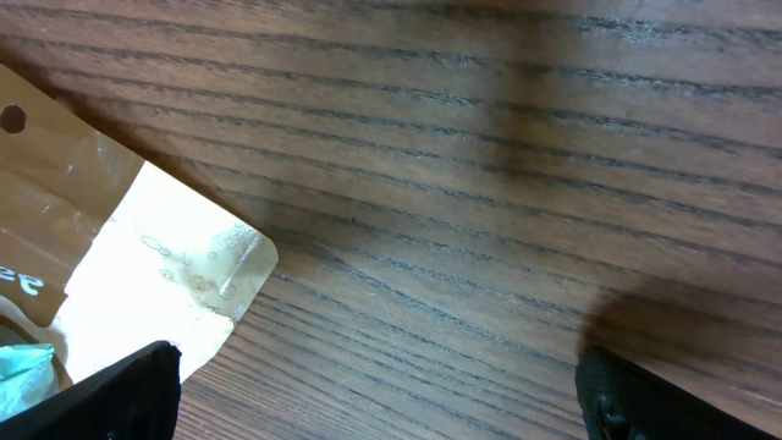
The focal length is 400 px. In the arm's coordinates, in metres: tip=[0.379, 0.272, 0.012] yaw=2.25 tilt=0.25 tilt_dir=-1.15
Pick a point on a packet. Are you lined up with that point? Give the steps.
Packet: pixel (137, 268)
Spot straight below the gripper: (402, 321)
Error right in the picture ≈ -0.076 m
Error up in the picture ≈ 0.013 m
Picture right, in the arm's axes = (cos(yaw), sin(yaw)) = (cos(2.25), sin(2.25)) = (-0.628, 0.778)
Picture up, in the arm's axes = (-sin(yaw), cos(yaw)) = (-0.778, -0.628)
Move = error right · picture right + error up · picture up = -0.076 · (-0.628, 0.778) + 0.013 · (-0.778, -0.628) = (0.038, -0.067) m
New position = tip + move = (0.379, 0.272) + (0.038, -0.067) = (0.417, 0.205) m
Length of the move = √(0.038² + (-0.067)²) = 0.077 m
Lined up (within 0.02 m)? 0.077 ≥ 0.02, so no
